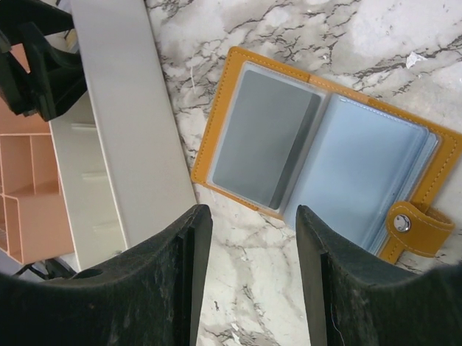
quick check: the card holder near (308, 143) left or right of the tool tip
right
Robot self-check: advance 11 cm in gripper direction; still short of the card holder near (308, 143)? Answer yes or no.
No.
